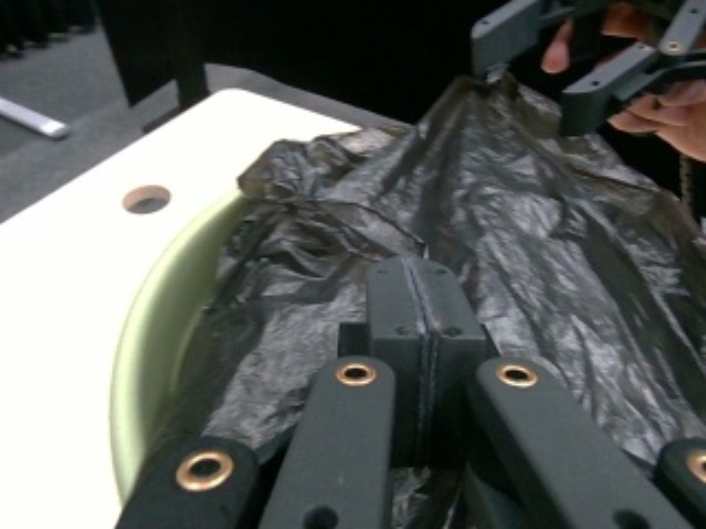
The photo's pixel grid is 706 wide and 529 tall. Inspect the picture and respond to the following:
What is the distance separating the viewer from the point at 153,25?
147.1cm

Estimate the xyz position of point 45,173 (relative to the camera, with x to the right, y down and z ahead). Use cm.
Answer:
(-99.4, -29.6, 156.0)

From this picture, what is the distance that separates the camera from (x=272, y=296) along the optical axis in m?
0.162

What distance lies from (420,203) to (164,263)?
10.0 centimetres

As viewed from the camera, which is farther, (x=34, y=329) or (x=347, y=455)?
(x=34, y=329)

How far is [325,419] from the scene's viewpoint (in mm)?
62

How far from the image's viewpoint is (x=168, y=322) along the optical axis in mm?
169

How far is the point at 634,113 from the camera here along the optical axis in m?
0.271

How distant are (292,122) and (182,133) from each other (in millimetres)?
136

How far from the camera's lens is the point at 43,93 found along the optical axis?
6.267ft

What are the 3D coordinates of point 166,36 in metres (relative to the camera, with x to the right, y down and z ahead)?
(-0.591, -0.725, 1.526)

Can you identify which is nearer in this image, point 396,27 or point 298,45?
point 396,27

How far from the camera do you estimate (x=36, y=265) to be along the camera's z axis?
42.5 cm

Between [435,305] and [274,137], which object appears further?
[274,137]

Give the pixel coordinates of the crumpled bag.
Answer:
(561, 289)

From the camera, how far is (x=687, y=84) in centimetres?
20.7

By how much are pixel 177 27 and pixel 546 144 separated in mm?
1592

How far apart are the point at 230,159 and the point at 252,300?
42.4 centimetres
